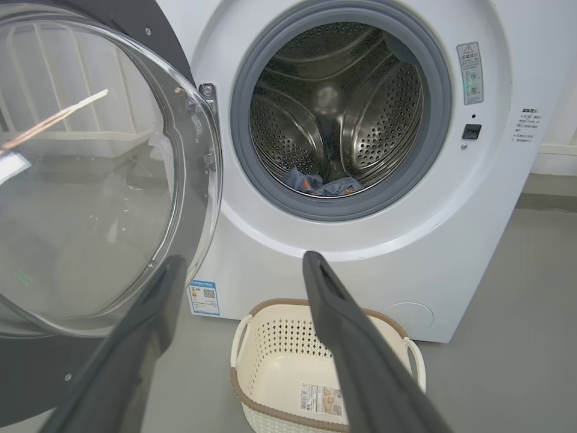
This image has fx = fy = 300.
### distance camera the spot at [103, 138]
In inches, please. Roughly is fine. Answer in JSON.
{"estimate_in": 10}

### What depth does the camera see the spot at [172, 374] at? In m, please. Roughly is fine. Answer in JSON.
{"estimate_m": 0.56}

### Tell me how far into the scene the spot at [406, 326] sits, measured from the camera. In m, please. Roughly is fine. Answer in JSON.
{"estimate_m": 0.62}

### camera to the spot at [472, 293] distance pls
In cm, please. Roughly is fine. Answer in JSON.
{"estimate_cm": 56}

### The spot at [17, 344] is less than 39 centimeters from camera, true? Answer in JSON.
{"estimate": true}

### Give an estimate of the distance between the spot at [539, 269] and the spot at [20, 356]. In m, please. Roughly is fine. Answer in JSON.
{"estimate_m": 1.16}

